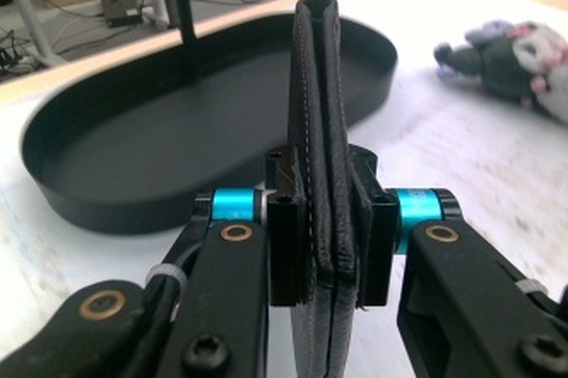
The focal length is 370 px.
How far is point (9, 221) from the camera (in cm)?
21.8
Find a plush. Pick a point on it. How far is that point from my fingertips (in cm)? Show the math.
Where the fingertips would meet: at (315, 197), depth: about 11.4 cm
Plush: at (562, 79), depth: about 27.2 cm
Ahead = object depth - fingertip depth = 27.2 - 11.4 = 15.8 cm
Right of the fingertips: about 19.6 cm
Down from the fingertips: about -7.6 cm
Straight-line distance = sqrt(ahead^2 + right^2 + down^2) = sqrt(15.8^2 + 19.6^2 + (-7.6)^2) = 26.3 cm
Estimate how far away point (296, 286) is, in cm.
8.6
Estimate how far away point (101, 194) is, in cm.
23.3
